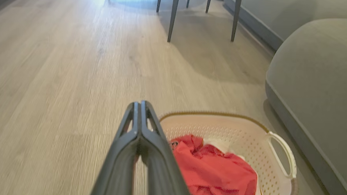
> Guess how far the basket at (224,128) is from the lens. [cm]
It's roughly 57.7 cm from the lens.
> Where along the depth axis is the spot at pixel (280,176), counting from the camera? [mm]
The depth is 459 mm.
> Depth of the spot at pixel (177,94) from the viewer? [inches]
I'd estimate 31.5 in.
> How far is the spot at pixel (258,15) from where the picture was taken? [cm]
Close to 119.9 cm.
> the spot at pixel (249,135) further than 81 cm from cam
no
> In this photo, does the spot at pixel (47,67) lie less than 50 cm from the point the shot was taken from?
no
